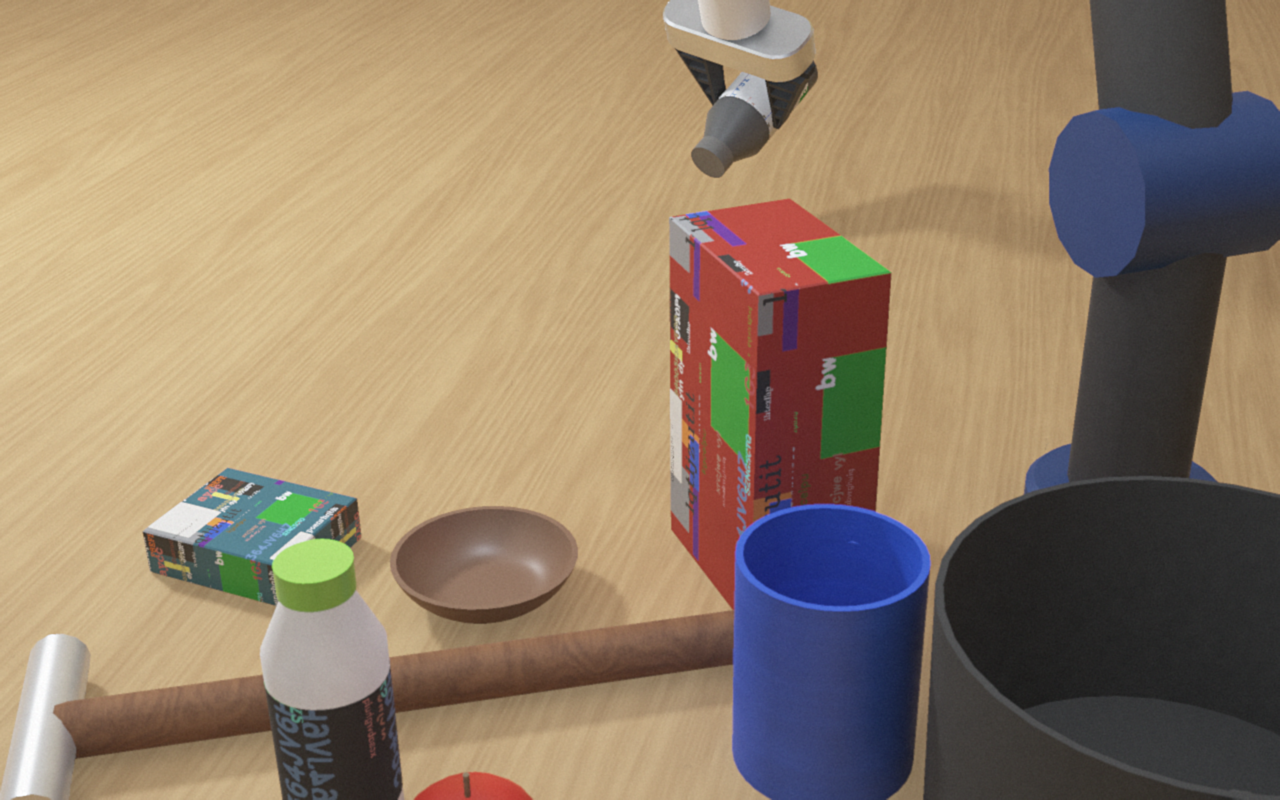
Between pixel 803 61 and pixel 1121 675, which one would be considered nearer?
pixel 1121 675

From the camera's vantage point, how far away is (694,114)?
1.50 m

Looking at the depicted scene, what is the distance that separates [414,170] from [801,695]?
2.774 ft

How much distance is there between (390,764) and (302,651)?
6.9 cm

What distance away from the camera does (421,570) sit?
2.604 ft

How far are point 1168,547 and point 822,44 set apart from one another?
44.66 inches

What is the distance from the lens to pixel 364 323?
1084mm

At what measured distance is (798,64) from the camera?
43.96 inches

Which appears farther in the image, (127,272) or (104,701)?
(127,272)

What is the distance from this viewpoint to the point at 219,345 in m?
1.06

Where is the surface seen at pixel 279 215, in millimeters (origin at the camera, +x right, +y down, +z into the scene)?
(-291, -149, 1271)

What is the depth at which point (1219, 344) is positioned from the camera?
103.6 cm

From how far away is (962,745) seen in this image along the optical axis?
1.843 feet

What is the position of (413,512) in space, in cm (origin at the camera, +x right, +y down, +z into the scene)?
(-12.4, 6.2, 86.3)

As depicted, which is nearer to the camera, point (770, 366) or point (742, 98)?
point (770, 366)

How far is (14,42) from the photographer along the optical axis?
5.794 feet

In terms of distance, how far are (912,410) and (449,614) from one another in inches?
13.69
